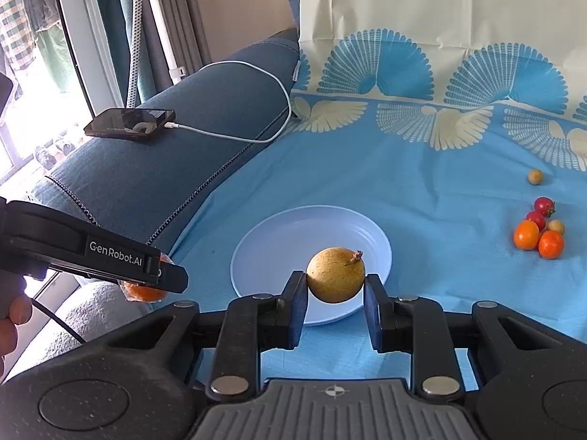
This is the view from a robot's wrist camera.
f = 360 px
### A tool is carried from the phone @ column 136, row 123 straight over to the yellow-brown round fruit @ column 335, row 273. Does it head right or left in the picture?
right

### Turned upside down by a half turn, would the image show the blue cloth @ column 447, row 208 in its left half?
yes

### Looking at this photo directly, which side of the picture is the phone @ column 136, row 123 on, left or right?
left

